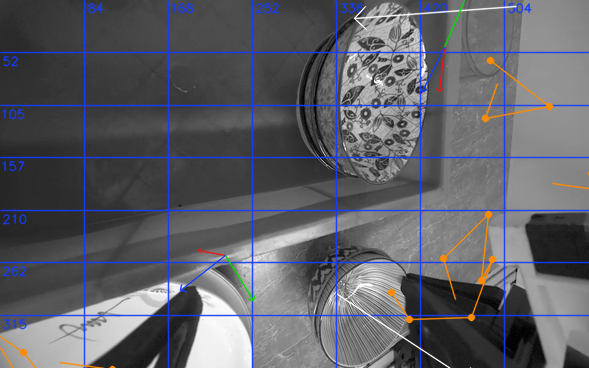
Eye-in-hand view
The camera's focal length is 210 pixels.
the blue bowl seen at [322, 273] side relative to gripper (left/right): right
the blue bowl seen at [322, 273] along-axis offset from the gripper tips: 9.9 centimeters
